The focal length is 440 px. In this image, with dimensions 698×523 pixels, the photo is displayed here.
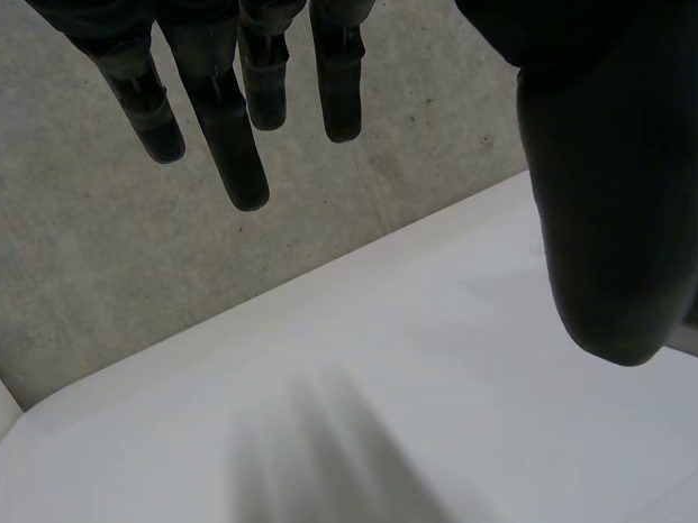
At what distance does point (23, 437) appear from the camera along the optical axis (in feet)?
1.593

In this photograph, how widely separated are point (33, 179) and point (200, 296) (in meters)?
0.253

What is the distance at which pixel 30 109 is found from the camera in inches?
21.11

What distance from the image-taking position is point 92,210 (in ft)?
1.881

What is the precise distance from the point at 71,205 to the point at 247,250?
231mm

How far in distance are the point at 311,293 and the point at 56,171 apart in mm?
357

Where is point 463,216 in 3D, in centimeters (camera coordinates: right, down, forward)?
(16.7, -6.6, 64.0)

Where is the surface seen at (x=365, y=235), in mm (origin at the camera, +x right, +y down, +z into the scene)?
(26, -41, 691)

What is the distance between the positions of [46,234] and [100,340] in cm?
15.7

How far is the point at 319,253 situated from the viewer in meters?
0.674

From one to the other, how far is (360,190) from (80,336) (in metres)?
0.443

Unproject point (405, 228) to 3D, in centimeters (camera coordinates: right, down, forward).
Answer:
(8.8, -5.2, 69.5)

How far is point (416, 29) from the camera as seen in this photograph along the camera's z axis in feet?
2.176

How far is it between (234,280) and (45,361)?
26.8cm

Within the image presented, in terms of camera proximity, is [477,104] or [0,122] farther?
[477,104]

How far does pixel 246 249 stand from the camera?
0.641 meters

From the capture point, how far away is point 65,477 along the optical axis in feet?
1.180

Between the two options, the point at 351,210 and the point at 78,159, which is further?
the point at 351,210

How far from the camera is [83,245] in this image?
1.892ft

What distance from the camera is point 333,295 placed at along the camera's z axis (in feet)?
1.738
